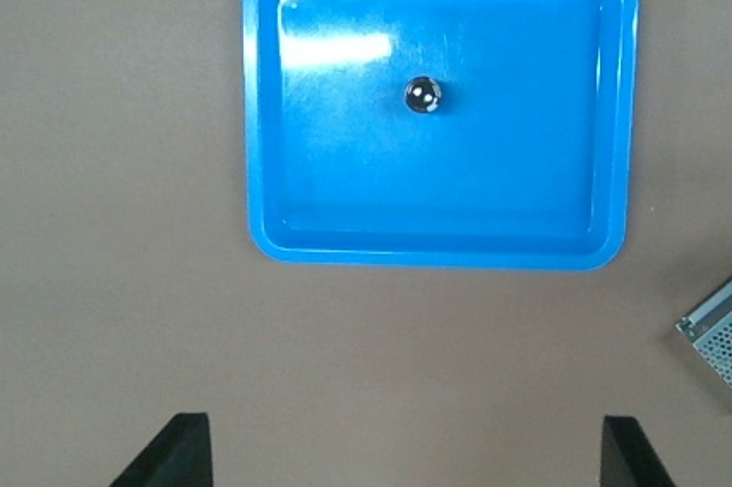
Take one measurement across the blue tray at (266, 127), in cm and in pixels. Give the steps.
Actual size ~ 33.2 cm
Edge pixels: (246, 111), (631, 116)
Size in pixels = sqrt((631 - 246)**2 + (116 - 111)**2) = 385 px
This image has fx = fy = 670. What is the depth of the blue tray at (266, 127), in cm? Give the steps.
Distance = focal length * actual size / size in pixels = 670 * 33.2 / 385 = 57.8 cm
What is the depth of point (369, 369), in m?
0.64
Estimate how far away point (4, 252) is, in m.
0.63
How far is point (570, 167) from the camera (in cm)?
60.3
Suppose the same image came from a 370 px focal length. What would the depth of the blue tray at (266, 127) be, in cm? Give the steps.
Distance = focal length * actual size / size in pixels = 370 * 33.2 / 385 = 31.9 cm
